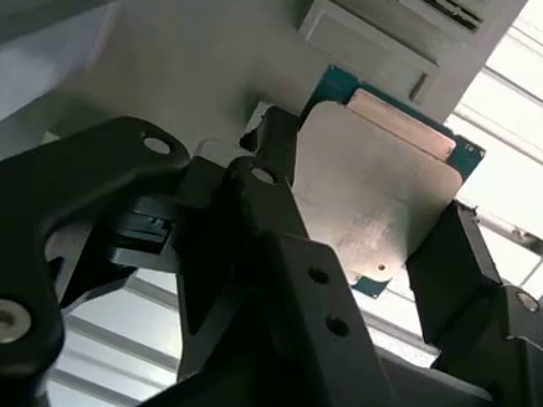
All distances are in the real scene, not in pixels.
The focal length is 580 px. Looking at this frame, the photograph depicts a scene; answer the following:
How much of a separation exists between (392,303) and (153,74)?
0.163m

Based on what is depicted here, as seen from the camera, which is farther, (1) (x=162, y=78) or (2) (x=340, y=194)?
(1) (x=162, y=78)

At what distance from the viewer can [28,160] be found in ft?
0.298

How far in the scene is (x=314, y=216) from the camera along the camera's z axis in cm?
14.6

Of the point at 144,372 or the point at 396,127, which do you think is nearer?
the point at 396,127

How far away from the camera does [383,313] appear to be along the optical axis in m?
0.304

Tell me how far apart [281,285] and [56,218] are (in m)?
0.033

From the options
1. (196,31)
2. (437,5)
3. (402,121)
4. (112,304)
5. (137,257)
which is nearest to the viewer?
(137,257)

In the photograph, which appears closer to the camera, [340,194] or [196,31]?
[340,194]

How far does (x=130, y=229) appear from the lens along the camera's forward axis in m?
0.105

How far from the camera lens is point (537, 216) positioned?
0.273 metres

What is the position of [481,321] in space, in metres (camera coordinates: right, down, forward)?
(0.043, 0.024, 0.116)

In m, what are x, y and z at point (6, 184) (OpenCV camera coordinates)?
(-0.037, -0.003, 0.085)

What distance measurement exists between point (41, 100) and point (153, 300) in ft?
0.374

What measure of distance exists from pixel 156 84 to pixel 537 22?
0.533ft

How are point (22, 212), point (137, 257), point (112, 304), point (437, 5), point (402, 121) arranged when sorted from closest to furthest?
point (22, 212) → point (137, 257) → point (402, 121) → point (437, 5) → point (112, 304)

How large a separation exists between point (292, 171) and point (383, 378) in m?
0.058

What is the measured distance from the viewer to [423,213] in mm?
144

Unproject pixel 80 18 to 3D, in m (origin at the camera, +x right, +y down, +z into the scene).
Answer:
(-0.066, -0.065, 0.211)

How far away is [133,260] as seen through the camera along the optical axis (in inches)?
4.21

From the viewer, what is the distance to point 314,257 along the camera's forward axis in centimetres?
8.9

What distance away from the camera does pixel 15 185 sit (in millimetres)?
85

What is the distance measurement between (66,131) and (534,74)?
8.14 inches
